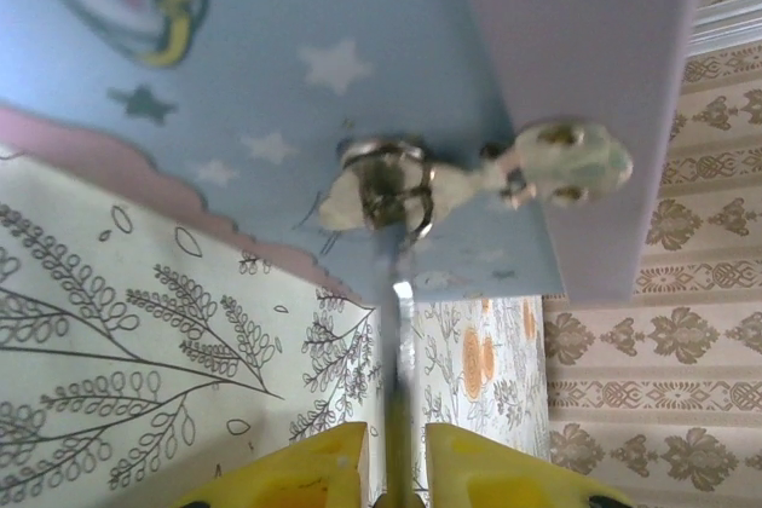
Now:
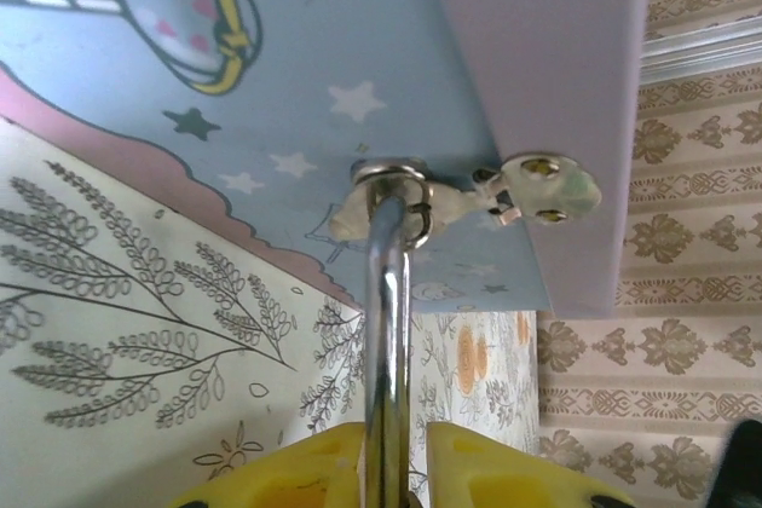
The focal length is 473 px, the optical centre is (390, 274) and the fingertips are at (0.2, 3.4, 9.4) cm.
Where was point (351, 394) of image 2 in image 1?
[347, 417]
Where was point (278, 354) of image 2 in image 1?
[261, 384]
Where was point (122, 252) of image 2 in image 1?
[56, 285]
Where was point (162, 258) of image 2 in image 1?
[110, 287]
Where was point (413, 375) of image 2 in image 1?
[416, 385]
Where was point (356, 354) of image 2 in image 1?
[351, 372]
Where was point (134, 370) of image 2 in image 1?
[78, 425]
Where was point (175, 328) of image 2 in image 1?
[131, 368]
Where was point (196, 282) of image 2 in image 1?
[156, 312]
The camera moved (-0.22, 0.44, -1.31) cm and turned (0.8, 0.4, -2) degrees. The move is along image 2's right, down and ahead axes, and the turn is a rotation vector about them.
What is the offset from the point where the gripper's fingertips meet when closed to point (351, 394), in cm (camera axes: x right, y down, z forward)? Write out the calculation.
Same point in image 1: (347, 417)
Lens distortion: small
With the camera's turn undone = (347, 417) rotated by (-0.8, -0.4, 2) degrees = (338, 423)
Parallax in y = 423 - 394 = 29 px
Pixels from centre = 423 - 274 = 149 px
Depth = (focal length * move down - pixels from centre * move ahead) / parallax = (473 * 0.44 - 149 * (-1.31)) / 29 = (208.12 - (-195.19)) / 29 = 403.31 / 29 = 13.9 cm
Right of the camera = (x - centre x) * depth / focal length = (351 - 390) * 13.9 / 473 = -1.1 cm
Down from the camera = (y - centre y) * depth / focal length = (394 - 274) * 13.9 / 473 = 3.5 cm
Offset = (right, down, depth) - fingertips = (-1.1, 3.5, 13.9) - (0.2, 3.4, 9.4) = (-1.3, 0.1, 4.5) cm
Is that point where the fingertips would close? no
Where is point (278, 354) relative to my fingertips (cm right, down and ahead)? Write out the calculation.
Same point in image 1: (261, 384)
Lens distortion: small
With the camera's turn undone = (261, 384) rotated by (-0.8, -0.4, 2) degrees = (253, 387)
Parallax in y = 387 - 354 = 33 px
Pixels from centre = 387 - 274 = 113 px
Depth = (focal length * move down - pixels from centre * move ahead) / parallax = (473 * 0.44 - 113 * (-1.31)) / 33 = (208.12 - (-148.03)) / 33 = 356.15 / 33 = 10.8 cm
Right of the camera = (x - centre x) * depth / focal length = (278 - 390) * 10.8 / 473 = -2.6 cm
Down from the camera = (y - centre y) * depth / focal length = (354 - 274) * 10.8 / 473 = 1.8 cm
Offset = (right, down, depth) - fingertips = (-2.6, 1.8, 10.8) - (0.2, 3.4, 9.4) = (-2.8, -1.6, 1.4) cm
Is that point where the fingertips would close? no
